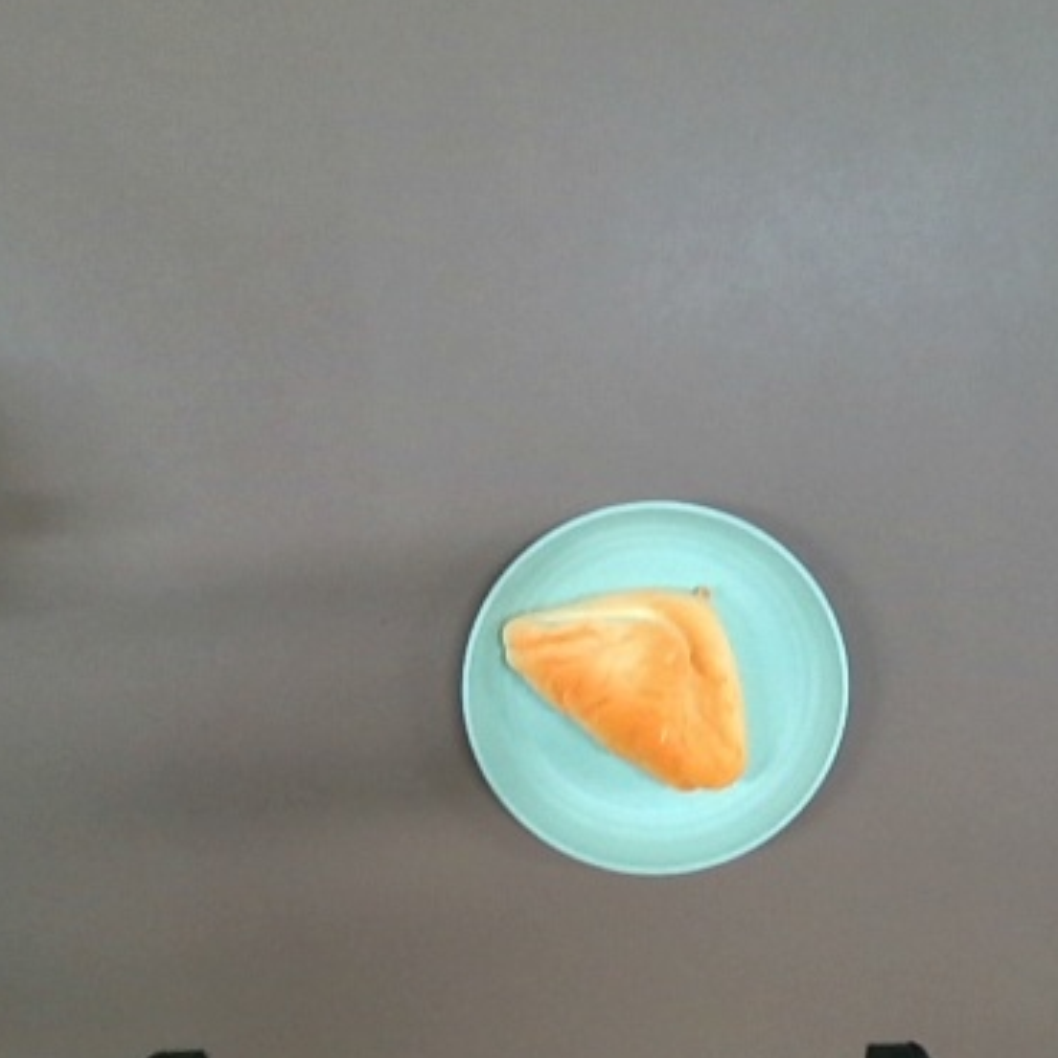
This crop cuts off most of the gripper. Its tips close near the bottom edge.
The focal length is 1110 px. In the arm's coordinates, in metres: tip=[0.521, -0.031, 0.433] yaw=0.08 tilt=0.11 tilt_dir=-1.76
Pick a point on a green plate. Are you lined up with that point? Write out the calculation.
Green plate: pixel (564, 786)
Where the gripper would land: (627, 566)
Offset right in the picture ≈ -0.036 m
Offset up in the picture ≈ -0.116 m
Picture right, in the arm's axes = (cos(yaw), sin(yaw)) = (cos(0.08), sin(0.08)) = (0.997, 0.080)
Picture up, in the arm's axes = (-sin(yaw), cos(yaw)) = (-0.080, 0.997)
Move = offset right × picture right + offset up × picture up = -0.036 × (0.997, 0.080) + (-0.116) × (-0.080, 0.997) = (-0.027, -0.119) m
Goal = tip + move = (0.521, -0.031) + (-0.027, -0.119) = (0.494, -0.150) m
Length of the move = √((-0.027)² + (-0.119)²) = 0.122 m
Lined up (within 0.02 m)? 0.122 ≥ 0.02, so no
